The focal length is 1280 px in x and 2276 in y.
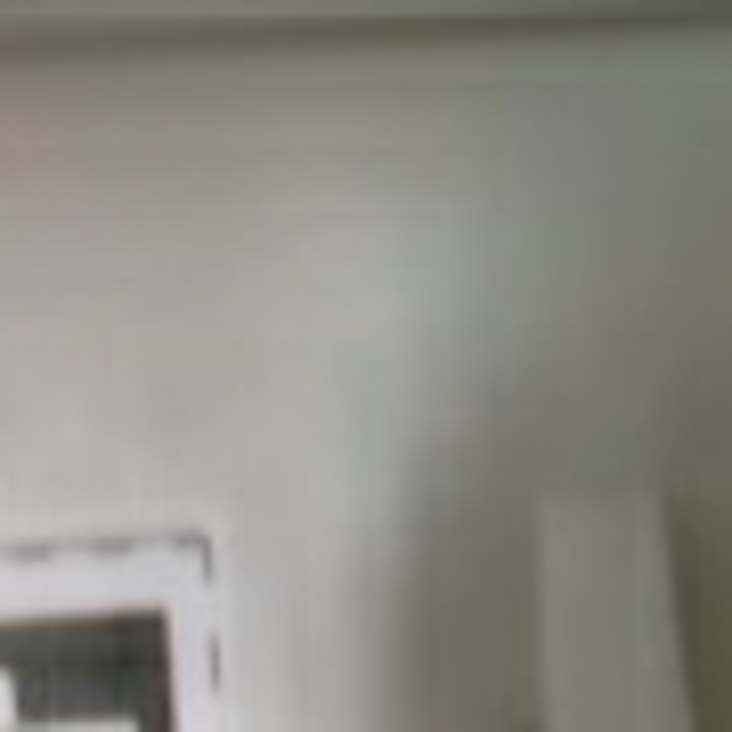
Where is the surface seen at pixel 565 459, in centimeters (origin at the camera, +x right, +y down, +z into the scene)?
(1.1, 0.3, 7.3)

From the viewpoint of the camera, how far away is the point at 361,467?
0.074 meters

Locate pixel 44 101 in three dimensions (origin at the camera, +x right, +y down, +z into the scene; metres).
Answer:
(-0.017, -0.008, 0.070)

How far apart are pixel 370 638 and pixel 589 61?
0.92 inches

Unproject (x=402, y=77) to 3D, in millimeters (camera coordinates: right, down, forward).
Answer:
(2, -9, 69)

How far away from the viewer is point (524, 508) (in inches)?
2.92

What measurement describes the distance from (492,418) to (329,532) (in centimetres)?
1.0

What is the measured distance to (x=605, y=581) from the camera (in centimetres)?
7.2

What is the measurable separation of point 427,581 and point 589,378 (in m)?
0.012

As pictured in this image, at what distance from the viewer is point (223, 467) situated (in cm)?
7.4

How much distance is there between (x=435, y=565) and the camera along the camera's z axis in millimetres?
75

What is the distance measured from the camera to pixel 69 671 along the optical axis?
0.255 feet

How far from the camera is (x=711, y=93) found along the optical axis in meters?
0.068

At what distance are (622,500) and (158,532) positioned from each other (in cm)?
2.6

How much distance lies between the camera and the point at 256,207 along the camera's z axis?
0.231ft

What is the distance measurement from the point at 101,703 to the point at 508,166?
3.0cm

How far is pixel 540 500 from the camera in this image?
0.074 metres
